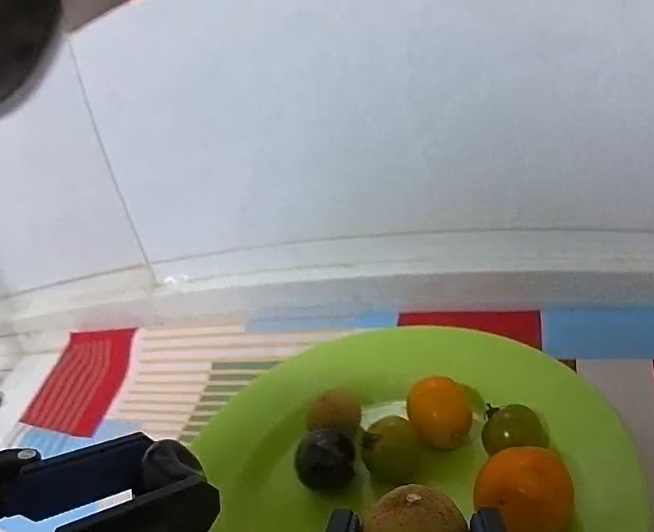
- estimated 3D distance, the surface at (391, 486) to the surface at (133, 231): 26.1 centimetres
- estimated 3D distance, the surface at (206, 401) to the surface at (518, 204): 22.2 centimetres
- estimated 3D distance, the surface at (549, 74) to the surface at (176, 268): 27.7 centimetres
